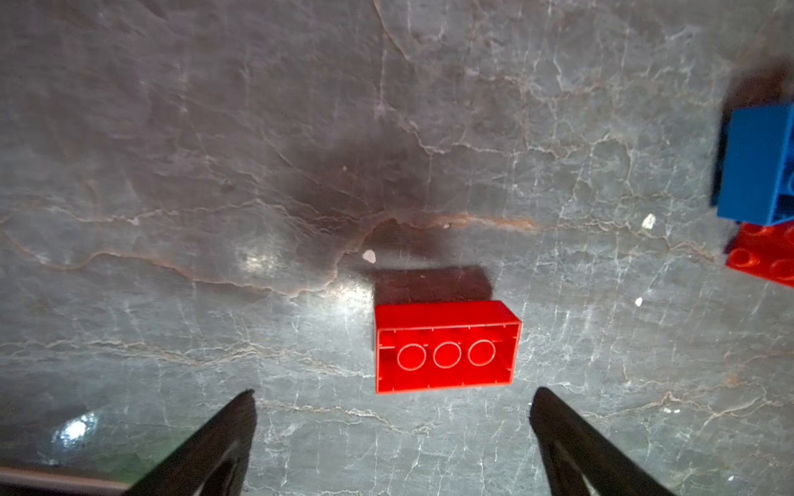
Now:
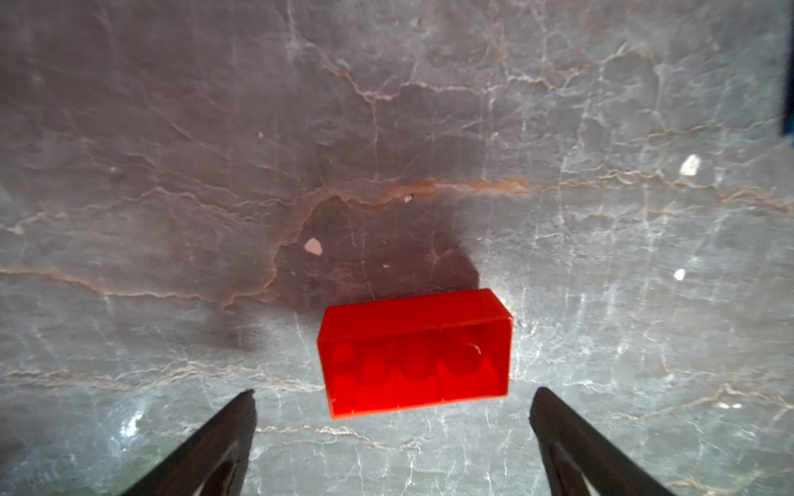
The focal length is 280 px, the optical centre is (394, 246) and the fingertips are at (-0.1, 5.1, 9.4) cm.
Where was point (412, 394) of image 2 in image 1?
[440, 379]
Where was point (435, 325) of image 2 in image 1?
[465, 324]
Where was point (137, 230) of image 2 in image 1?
[232, 231]
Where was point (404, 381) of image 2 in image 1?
[435, 368]
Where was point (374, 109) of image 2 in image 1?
[430, 159]
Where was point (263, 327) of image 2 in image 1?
[317, 318]
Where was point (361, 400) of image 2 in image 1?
[401, 381]
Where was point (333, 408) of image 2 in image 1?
[378, 386]
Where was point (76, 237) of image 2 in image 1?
[181, 232]
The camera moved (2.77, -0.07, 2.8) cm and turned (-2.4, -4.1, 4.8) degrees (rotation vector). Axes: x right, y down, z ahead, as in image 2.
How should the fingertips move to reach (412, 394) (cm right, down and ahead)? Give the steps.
In image 1: (440, 379)
Lens distortion: small
With the camera's turn undone = (440, 379) rotated by (2.4, 4.1, -4.8) degrees = (470, 362)
Shift in x = 470 − 412 = 58 px
Pixels from centre = 470 − 394 = 76 px
Depth = (focal length × move right − pixels from centre × move ahead) ÷ shift = (280 × 2.77 − 76 × 2.8) ÷ 58 = (775.6 − 212.8) ÷ 58 = 562.8 ÷ 58 = 9.7 cm
Right of the camera ≈ 0.6 cm
Down from the camera ≈ 4.8 cm
From the fingertips = (right, down, depth) − fingertips = (0.6, 4.8, 9.7) − (-0.1, 5.1, 9.4) = (0.7, -0.3, 0.3) cm
Between the fingers? yes
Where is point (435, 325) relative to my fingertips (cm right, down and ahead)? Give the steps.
In image 1: (465, 324)
Lens distortion: small
With the camera's turn undone = (465, 324) rotated by (2.4, 4.1, -4.8) degrees = (492, 306)
Shift in x = 492 − 435 = 57 px
Pixels from centre = 492 − 394 = 98 px
Depth = (focal length × move right − pixels from centre × move ahead) ÷ shift = (280 × 2.77 − 98 × 2.8) ÷ 57 = (775.6 − 274.4) ÷ 57 = 501.2 ÷ 57 = 8.8 cm
Right of the camera ≈ 1.3 cm
Down from the camera ≈ 2.3 cm
From the fingertips = (right, down, depth) − fingertips = (1.3, 2.3, 8.8) − (-0.1, 5.1, 9.4) = (1.4, -2.8, -0.6) cm
Between the fingers? no
